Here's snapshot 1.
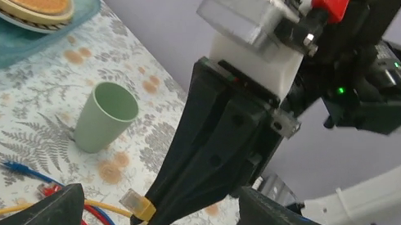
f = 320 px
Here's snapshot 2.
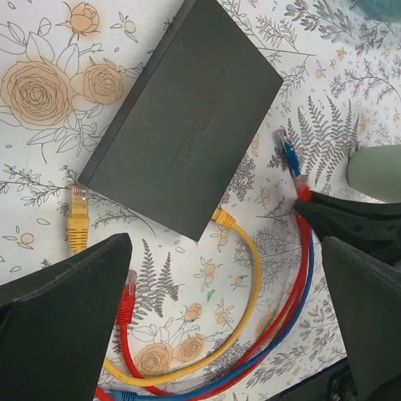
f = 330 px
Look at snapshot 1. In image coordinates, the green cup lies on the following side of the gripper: left.
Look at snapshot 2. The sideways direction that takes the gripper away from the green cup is left.
